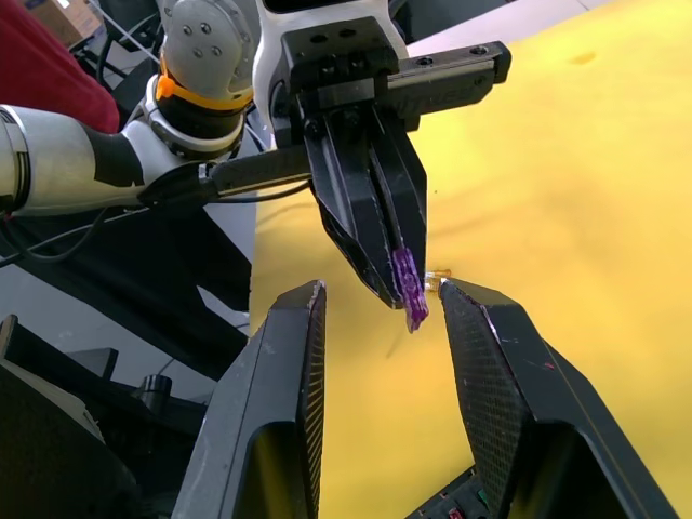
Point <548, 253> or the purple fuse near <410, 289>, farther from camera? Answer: point <548, 253>
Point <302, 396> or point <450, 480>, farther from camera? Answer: point <450, 480>
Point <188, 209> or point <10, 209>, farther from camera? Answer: point <188, 209>
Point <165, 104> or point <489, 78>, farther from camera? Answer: point <165, 104>
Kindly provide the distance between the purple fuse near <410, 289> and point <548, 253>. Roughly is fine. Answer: 212 millimetres
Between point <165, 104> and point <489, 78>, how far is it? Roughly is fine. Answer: 206 millimetres
